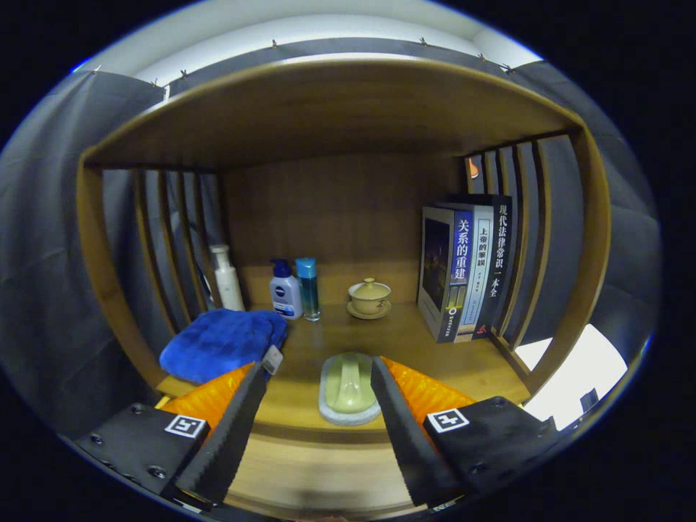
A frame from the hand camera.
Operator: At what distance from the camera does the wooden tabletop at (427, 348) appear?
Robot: about 35.9 cm
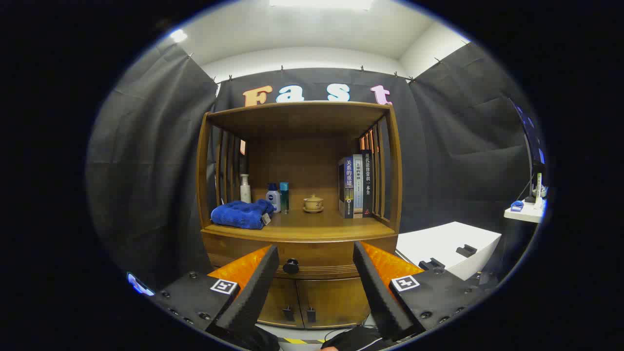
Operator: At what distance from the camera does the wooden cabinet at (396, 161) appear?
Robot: about 37.4 cm
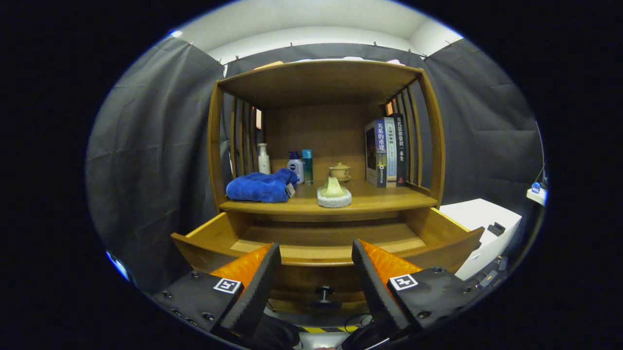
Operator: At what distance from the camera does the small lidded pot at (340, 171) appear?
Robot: about 58.4 cm
